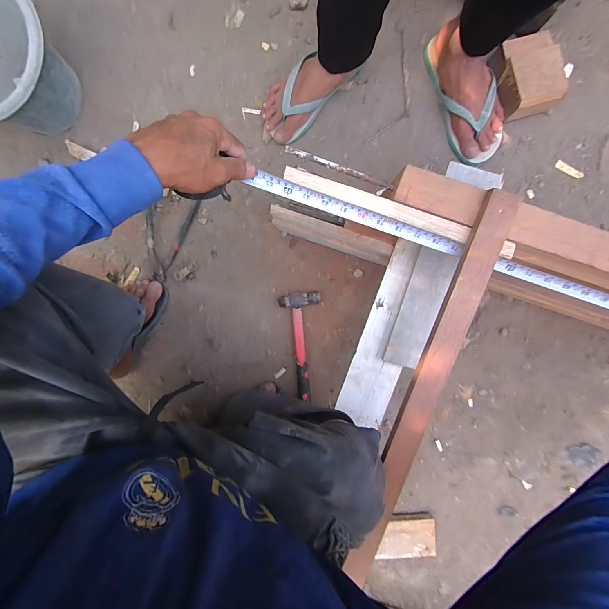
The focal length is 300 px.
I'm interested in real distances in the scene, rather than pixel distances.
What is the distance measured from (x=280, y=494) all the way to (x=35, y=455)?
0.30m

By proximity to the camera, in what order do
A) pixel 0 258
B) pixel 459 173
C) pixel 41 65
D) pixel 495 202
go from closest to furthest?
pixel 0 258 < pixel 495 202 < pixel 459 173 < pixel 41 65

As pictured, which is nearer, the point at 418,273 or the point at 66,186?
the point at 66,186

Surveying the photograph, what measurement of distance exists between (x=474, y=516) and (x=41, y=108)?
1264mm

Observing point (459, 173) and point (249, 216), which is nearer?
point (459, 173)

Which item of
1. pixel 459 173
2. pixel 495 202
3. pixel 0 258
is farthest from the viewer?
pixel 459 173

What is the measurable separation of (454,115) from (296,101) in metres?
0.32

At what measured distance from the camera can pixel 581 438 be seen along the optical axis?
641 millimetres

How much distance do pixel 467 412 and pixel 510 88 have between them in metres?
0.66

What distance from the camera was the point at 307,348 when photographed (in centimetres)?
69.4

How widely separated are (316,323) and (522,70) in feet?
2.05

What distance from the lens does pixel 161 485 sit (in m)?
0.25

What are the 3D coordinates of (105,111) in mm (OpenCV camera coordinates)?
(-447, -432, 667)

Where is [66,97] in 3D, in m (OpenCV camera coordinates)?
(-0.496, -0.431, 0.619)

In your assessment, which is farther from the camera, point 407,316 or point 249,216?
point 249,216

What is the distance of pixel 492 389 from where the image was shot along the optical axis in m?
0.67

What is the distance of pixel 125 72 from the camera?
0.65 m

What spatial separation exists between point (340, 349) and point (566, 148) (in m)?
0.62

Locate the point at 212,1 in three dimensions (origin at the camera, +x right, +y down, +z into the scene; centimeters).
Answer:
(-19.5, -64.0, 62.9)

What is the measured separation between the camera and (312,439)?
349 millimetres

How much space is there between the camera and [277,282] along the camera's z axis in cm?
68.7

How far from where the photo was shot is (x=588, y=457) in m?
0.62

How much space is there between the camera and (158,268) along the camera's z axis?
2.266 ft
